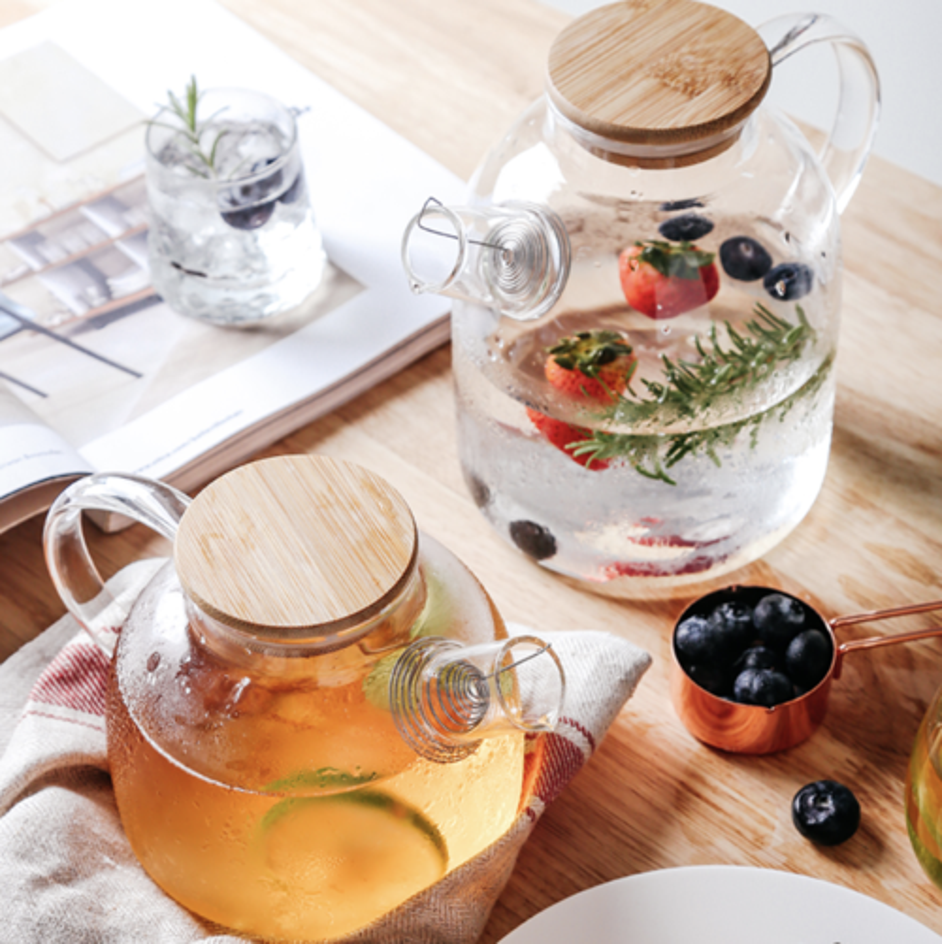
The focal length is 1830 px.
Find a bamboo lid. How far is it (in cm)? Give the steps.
Position in the image: (296, 547)
Edges: (176, 556), (417, 536)
Size in the image = sqrt((417 - 176)^2 + (556 - 536)^2) = 242 px
Real size: about 7.6 cm
Depth = focal length * real size / size in the image = 1830 * 7.6 / 242 = 57.5 cm
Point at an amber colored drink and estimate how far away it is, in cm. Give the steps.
Position in the image: (296, 792)
Edges: (112, 769), (515, 814)
Size in the image = sqrt((515 - 112)^2 + (814 - 769)^2) = 406 px
Real size: about 13.1 cm
Depth = focal length * real size / size in the image = 1830 * 13.1 / 406 = 59.0 cm
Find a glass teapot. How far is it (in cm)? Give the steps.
Position in the image: (302, 694)
Edges: (129, 475), (441, 875)
Size in the image = sqrt((441 - 129)^2 + (875 - 475)^2) = 507 px
Real size: about 16.3 cm
Depth = focal length * real size / size in the image = 1830 * 16.3 / 507 = 58.8 cm
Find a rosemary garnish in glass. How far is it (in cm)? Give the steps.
Position in the image: (703, 394)
Edges: (590, 460), (811, 326)
Size in the image = sqrt((811 - 590)^2 + (460 - 326)^2) = 258 px
Real size: about 9.5 cm
Depth = focal length * real size / size in the image = 1830 * 9.5 / 258 = 67.4 cm
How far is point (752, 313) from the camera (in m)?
0.698
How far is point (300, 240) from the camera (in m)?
0.840
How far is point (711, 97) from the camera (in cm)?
63.0
